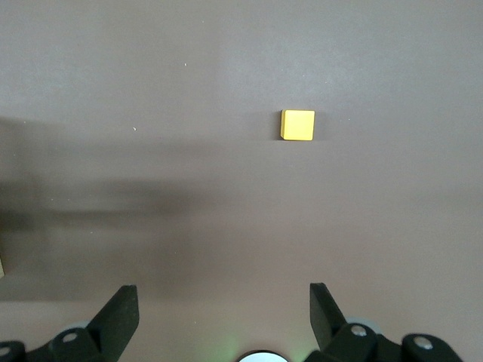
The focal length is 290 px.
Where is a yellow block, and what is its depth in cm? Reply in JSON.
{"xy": [297, 122], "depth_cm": 50.0}
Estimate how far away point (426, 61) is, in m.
0.51
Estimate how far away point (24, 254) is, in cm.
61.8
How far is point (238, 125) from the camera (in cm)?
54.6
